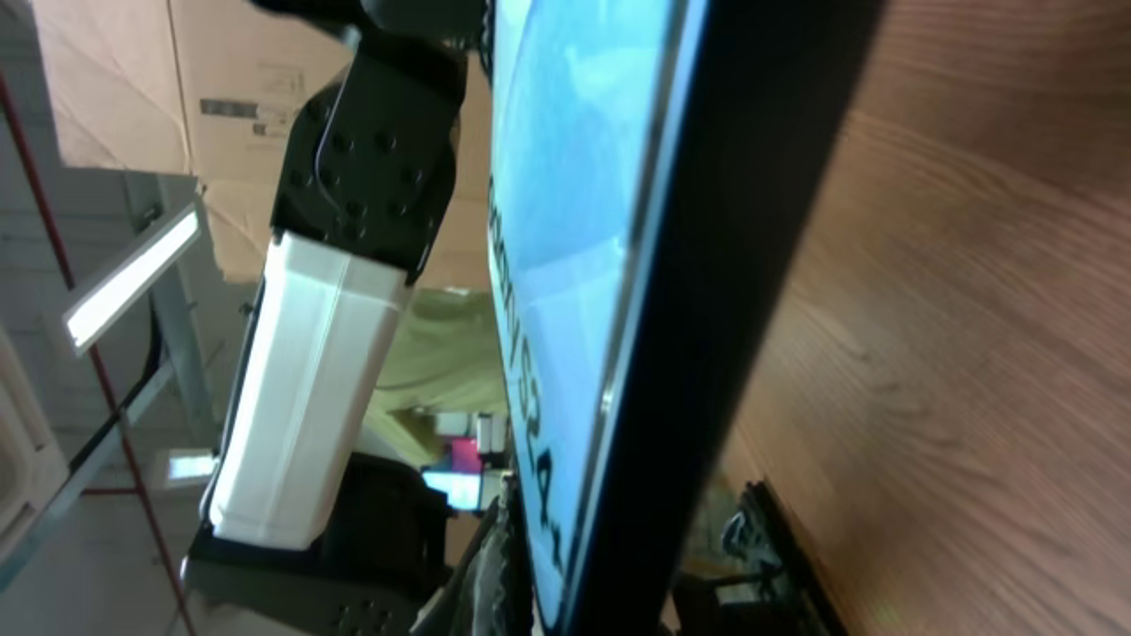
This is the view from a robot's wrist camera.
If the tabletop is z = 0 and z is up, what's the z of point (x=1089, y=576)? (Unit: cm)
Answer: 0 cm
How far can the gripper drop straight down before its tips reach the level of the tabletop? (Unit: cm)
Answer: 30 cm
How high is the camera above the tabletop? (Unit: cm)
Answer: 31 cm
